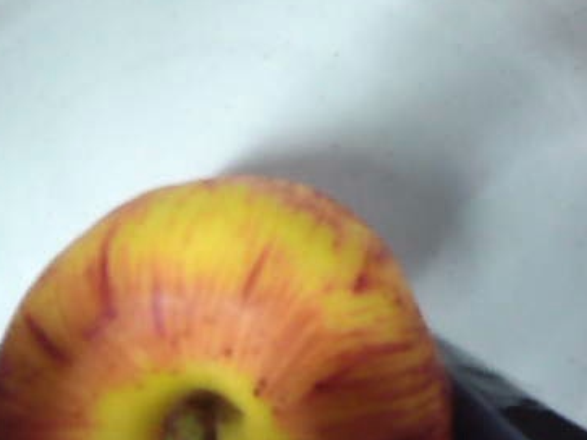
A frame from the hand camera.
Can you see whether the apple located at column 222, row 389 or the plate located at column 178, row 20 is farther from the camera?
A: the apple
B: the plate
B
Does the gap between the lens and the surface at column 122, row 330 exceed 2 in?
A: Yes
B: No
A
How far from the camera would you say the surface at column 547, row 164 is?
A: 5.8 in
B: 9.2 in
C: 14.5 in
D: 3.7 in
A
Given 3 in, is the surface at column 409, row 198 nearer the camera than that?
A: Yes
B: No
B
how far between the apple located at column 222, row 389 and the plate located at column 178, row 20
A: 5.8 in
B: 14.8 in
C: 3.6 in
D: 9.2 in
C
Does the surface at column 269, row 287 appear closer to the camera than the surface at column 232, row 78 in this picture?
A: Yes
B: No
A
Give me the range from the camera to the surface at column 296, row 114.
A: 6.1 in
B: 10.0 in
A
